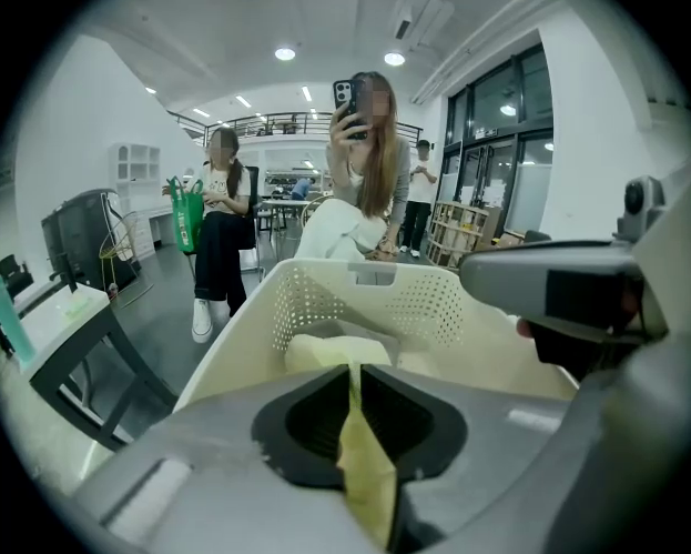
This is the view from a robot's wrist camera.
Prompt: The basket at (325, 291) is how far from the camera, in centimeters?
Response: 23.7 centimeters

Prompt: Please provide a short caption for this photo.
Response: Gripper holding fabric over a laundry basket

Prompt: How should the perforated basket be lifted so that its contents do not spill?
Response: Grip it firmly by opposite sides of the rim and keep it level while lifting.

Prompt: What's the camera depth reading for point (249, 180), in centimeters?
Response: 100.6 centimeters

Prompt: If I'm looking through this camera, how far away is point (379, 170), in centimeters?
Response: 58.5 centimeters

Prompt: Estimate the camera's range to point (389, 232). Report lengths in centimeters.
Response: 81.8 centimeters

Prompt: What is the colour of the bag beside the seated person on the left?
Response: Green

